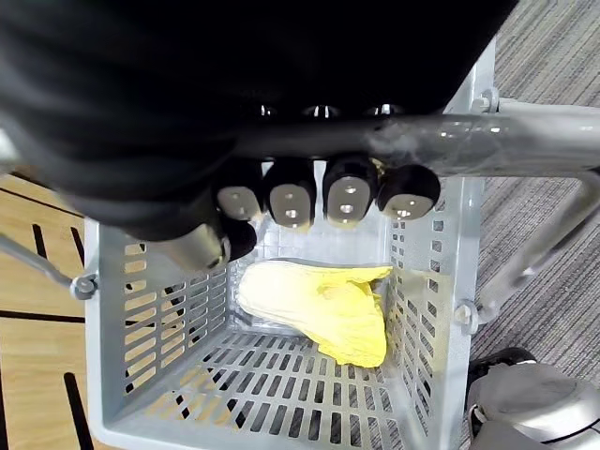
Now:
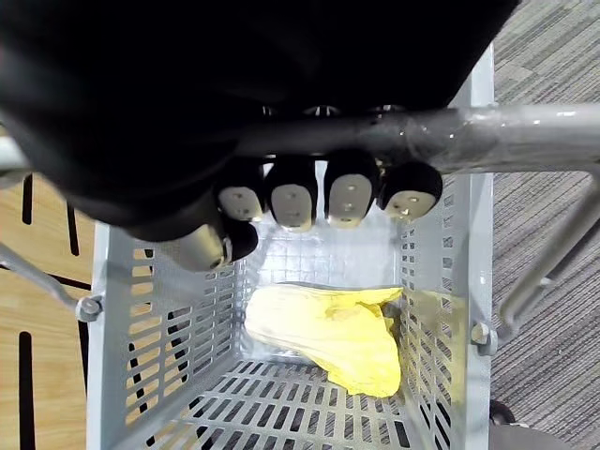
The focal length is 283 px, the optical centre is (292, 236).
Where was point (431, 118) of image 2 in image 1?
on the gripper
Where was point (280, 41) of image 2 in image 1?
on the gripper
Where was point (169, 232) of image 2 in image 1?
on the gripper
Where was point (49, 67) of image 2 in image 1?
on the gripper
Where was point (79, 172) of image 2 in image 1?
on the gripper
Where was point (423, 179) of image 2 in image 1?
on the gripper
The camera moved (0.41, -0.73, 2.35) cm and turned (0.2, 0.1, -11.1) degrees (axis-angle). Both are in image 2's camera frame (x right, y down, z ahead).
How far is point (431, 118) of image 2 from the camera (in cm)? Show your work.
Same point in image 1: it moves with the camera, so can't triangulate
Estimated depth ≈ 6.8 cm
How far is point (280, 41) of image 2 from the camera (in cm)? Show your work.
Same point in image 1: it moves with the camera, so can't triangulate
Estimated depth ≈ 5.2 cm
